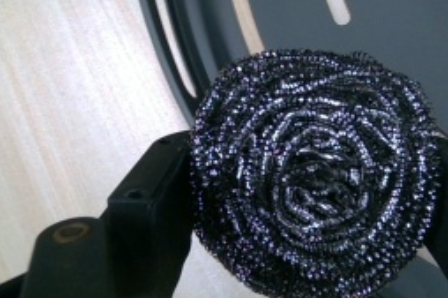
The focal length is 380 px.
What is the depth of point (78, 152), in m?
0.185
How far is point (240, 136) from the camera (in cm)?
8.1
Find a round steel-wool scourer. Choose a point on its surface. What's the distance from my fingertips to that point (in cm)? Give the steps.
Where the fingertips would meet: at (296, 150), depth: about 11.2 cm
Round steel-wool scourer: at (316, 161), depth: about 7.9 cm
Ahead = object depth - fingertip depth = 7.9 - 11.2 = -3.3 cm
Right of the fingertips: about 0.2 cm
Down from the fingertips: about 0.0 cm
Straight-line distance = sqrt(ahead^2 + right^2 + down^2) = sqrt((-3.3)^2 + 0.2^2 + 0.0^2) = 3.3 cm
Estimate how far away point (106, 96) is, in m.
0.182
